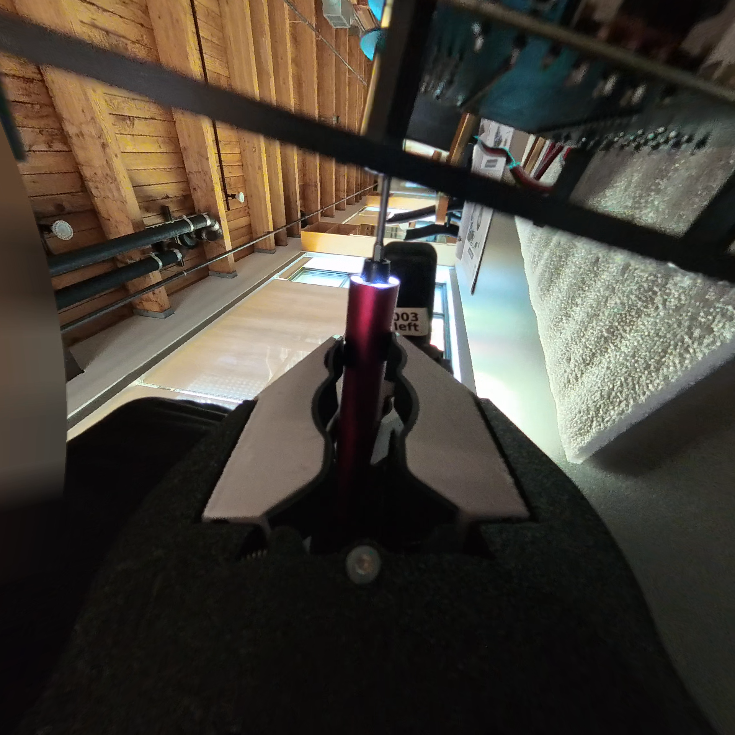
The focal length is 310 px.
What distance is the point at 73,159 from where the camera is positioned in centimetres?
229.6

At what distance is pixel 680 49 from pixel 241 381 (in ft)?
8.496

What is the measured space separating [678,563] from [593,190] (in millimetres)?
163

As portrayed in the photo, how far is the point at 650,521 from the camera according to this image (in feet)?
0.321

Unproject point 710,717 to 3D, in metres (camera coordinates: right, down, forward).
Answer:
(0.081, 0.083, 0.073)

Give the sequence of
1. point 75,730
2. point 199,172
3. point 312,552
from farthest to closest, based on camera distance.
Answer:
point 199,172 → point 312,552 → point 75,730

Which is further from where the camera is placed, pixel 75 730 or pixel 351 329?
pixel 351 329

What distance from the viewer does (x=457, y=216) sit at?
1.518m

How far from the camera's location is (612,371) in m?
0.123

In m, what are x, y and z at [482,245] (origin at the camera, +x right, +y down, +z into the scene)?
(0.168, -0.177, 0.449)

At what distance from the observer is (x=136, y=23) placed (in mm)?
2588

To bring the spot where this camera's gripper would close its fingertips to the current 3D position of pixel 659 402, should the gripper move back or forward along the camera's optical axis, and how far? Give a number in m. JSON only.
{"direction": "back", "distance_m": 0.051}

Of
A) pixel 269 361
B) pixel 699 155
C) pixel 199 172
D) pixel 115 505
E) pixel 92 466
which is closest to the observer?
pixel 699 155

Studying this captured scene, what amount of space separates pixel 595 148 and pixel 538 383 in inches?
5.52

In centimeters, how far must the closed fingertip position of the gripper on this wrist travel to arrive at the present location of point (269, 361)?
263.3

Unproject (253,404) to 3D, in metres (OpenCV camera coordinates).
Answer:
(-0.034, 0.011, 0.091)

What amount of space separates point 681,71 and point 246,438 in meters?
0.099

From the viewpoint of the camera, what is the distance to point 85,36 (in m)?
2.245

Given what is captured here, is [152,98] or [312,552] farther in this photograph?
[312,552]

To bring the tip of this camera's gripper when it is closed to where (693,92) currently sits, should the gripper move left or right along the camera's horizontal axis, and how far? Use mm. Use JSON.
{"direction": "right", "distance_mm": 44}

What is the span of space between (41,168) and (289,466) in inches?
131.12

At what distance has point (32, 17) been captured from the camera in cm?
189.1

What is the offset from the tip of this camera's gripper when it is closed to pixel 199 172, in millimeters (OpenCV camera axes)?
(-1834, -2116, 3210)

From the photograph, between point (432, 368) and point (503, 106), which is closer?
point (503, 106)

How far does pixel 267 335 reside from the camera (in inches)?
117.78

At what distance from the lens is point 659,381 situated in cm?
10.0
